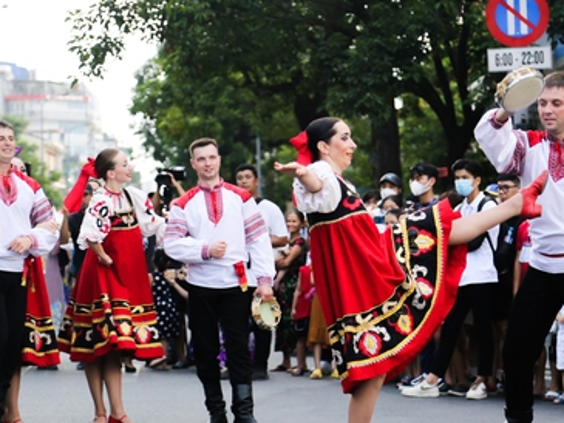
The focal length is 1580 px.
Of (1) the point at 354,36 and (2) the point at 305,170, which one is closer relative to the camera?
(2) the point at 305,170

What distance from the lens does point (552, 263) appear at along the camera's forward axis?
27.7 ft

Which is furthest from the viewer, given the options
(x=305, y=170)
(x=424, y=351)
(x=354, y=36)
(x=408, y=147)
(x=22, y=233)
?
(x=408, y=147)

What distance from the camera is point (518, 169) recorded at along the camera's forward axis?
8566mm

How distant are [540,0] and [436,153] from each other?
21468 millimetres

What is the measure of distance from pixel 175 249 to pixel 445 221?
3158 mm

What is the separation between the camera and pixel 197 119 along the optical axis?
125 ft

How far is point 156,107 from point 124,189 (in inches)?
1458

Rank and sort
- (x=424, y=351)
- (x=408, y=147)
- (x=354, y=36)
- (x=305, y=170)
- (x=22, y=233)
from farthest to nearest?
(x=408, y=147) → (x=354, y=36) → (x=424, y=351) → (x=22, y=233) → (x=305, y=170)

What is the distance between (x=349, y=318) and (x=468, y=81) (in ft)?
66.4

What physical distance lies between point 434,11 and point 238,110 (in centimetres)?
955

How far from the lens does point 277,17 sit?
25.0 metres

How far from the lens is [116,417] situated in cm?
1100

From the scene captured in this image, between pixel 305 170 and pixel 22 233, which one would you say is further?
pixel 22 233

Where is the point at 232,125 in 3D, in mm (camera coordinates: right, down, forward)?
(-1318, -2290, 42299)

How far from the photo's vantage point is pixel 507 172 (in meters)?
8.55

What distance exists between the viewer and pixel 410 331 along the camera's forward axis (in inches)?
316

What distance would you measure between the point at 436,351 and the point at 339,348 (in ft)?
20.9

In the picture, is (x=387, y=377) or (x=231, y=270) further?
(x=231, y=270)

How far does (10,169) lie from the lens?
10.8 metres

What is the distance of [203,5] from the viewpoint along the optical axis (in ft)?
77.9

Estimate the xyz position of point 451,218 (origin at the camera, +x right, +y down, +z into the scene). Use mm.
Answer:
(878, 36, 8130)

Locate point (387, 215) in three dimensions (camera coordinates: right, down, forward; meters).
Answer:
(0.99, 0.04, 14.78)
